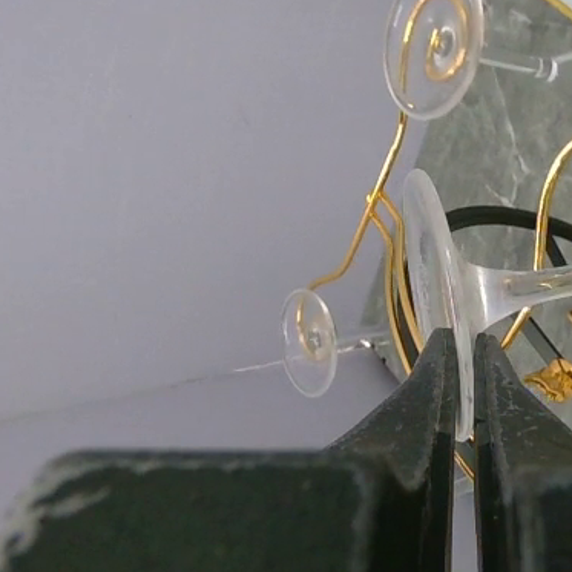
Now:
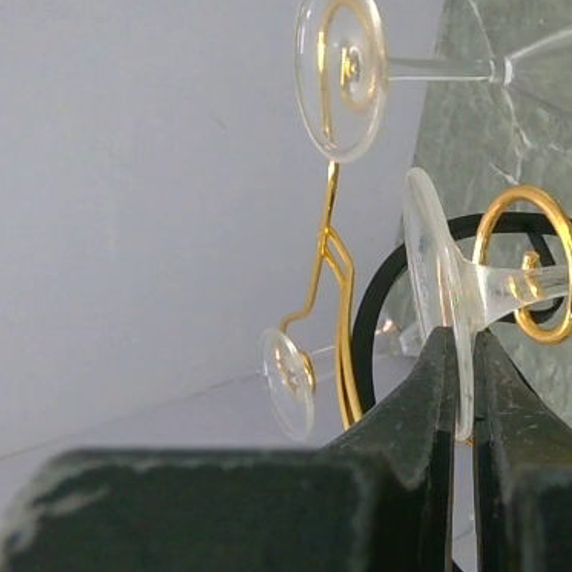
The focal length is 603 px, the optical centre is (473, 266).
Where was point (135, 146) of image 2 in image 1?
[165, 127]
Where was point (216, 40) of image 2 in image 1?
[257, 42]
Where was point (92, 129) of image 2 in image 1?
[130, 105]
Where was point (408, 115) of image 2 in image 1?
[411, 139]
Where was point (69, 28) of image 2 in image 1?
[132, 9]
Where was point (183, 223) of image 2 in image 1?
[192, 209]
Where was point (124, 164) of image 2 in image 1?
[151, 143]
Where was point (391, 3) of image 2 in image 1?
hidden
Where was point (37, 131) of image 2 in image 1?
[80, 98]
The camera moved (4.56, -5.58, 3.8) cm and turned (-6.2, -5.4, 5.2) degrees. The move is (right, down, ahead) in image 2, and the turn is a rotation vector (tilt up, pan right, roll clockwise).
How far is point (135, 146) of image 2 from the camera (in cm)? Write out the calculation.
In image 1: (165, 127)
Lens distortion: small
Without the rotation = (165, 127) rotated by (6.2, 5.4, -5.2) degrees = (212, 90)
Shift in x = 212 − 135 = 77 px
Pixels from centre = 212 − 473 = -261 px
Depth = (focal length × move right − pixels from centre × move ahead) ÷ shift = (603 × 4.56 − (-261) × 3.8) ÷ 77 = (2749.68 − (-991.8)) ÷ 77 = 3741.48 ÷ 77 = 48.6 cm
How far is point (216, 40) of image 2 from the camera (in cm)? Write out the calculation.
In image 1: (257, 42)
Lens distortion: small
Without the rotation = (257, 42) rotated by (6.2, 5.4, -5.2) degrees = (289, -9)
Shift in x = 289 − 216 = 73 px
Pixels from centre = 289 − 473 = -184 px
Depth = (focal length × move right − pixels from centre × move ahead) ÷ shift = (603 × 4.56 − (-184) × 3.8) ÷ 73 = (2749.68 − (-699.2)) ÷ 73 = 3448.88 ÷ 73 = 47.2 cm
